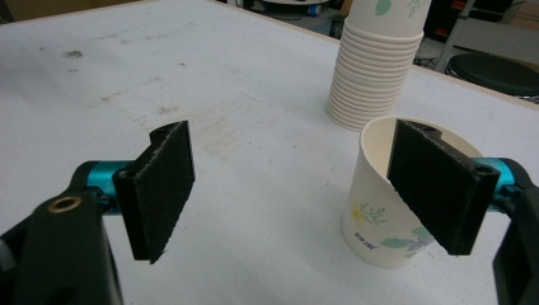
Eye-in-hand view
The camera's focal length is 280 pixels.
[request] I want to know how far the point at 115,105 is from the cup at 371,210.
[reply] Straight line: 285 mm.
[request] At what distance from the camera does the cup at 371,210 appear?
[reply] The depth is 157 mm.
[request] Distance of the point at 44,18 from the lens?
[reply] It's 481 mm away.
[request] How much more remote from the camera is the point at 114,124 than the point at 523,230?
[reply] The point at 114,124 is farther by 217 mm.
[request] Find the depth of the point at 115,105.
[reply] Approximately 304 mm.
